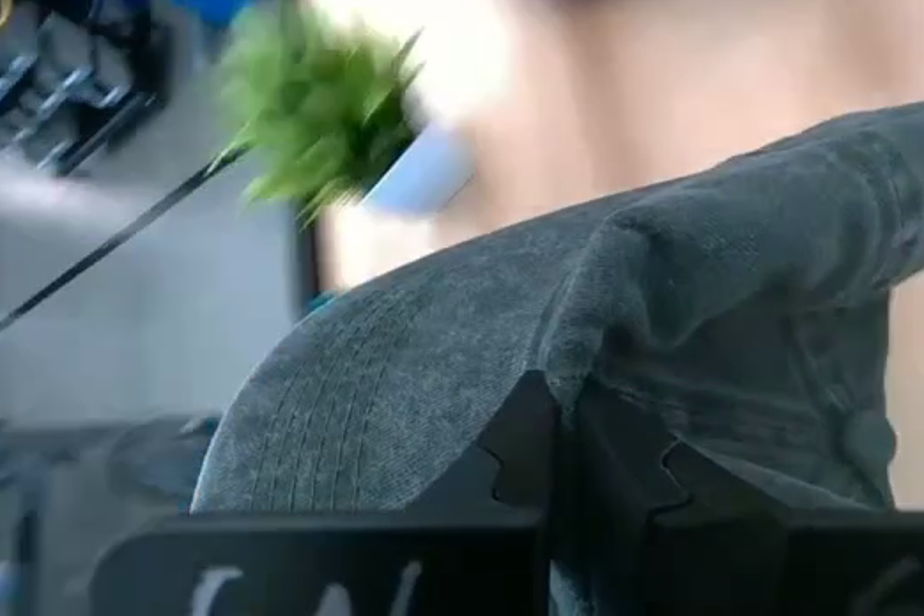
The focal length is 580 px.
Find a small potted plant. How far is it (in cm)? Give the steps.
Location: (317, 78)
Opposite edges: (341, 28), (350, 199)
Apparent size = sqrt((350 - 341)**2 + (199 - 28)**2) = 171 px
Actual size ~ 9.4 cm
Distance from the camera = focal length * actual size / apparent size = 580 * 9.4 / 171 = 31.9 cm
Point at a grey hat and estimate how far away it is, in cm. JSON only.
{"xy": [691, 291], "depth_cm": 12.3}
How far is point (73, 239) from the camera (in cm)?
315.7
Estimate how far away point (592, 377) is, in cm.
10.1
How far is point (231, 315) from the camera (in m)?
2.125
